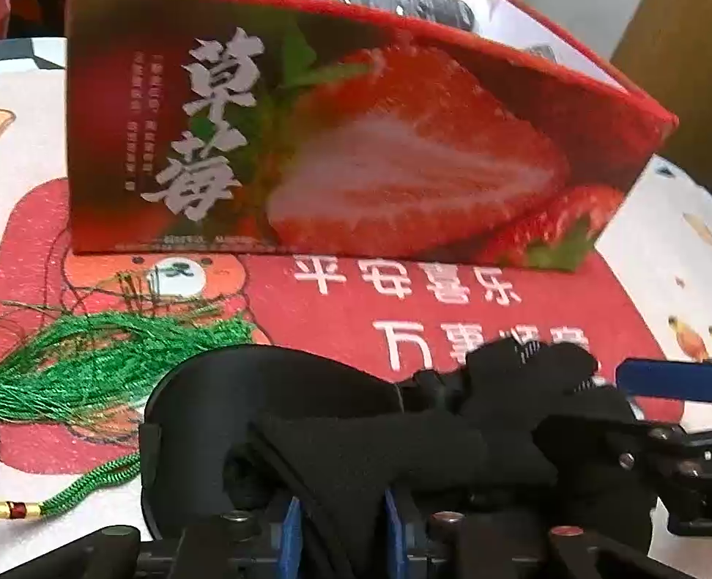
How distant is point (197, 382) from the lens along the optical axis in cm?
16.8

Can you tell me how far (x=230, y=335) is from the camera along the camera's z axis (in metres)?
0.220

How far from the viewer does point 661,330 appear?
13.15 inches

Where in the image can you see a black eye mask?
(242, 404)

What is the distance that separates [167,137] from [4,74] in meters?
0.259

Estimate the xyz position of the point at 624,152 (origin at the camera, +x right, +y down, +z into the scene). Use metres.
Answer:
(0.146, -0.079, 0.268)

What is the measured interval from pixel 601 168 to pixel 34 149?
31.8 cm

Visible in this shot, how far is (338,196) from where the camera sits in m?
0.247

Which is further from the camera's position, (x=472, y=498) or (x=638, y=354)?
(x=638, y=354)

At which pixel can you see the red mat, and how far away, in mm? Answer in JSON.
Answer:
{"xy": [498, 308], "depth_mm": 290}

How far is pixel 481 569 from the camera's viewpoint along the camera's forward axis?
7.5 cm

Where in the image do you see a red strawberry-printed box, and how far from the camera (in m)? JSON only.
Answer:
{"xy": [351, 162], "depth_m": 0.234}

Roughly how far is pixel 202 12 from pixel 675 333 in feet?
1.137

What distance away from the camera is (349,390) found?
7.14 inches

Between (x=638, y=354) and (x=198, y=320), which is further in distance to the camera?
(x=638, y=354)

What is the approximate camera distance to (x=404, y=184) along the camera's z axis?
0.826 feet

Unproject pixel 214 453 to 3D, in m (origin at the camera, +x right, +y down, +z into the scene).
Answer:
(-0.042, 0.048, 0.154)

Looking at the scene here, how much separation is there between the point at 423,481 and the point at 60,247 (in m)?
0.194

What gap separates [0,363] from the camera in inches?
6.83
